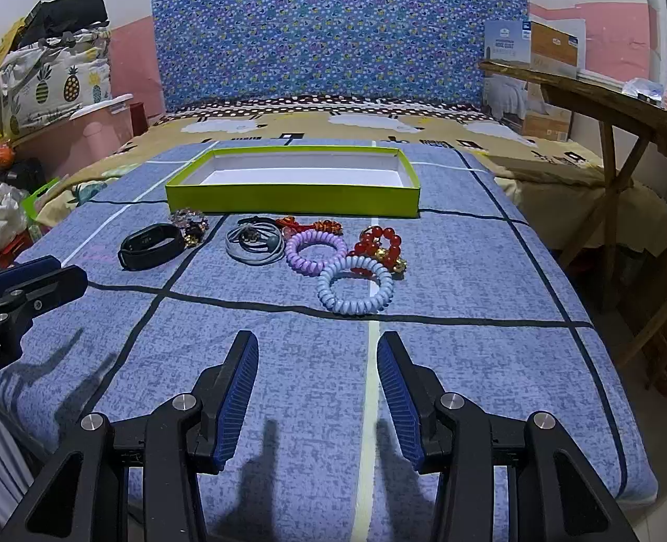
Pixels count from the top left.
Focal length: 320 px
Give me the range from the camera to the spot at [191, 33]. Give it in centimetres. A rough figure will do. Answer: 116
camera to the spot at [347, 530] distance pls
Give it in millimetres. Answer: 103
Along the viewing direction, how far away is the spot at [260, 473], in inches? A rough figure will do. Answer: 5
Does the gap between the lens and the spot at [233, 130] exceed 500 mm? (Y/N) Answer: Y
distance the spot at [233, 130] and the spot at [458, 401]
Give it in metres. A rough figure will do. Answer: 1.07
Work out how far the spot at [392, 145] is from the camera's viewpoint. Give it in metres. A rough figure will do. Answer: 0.54
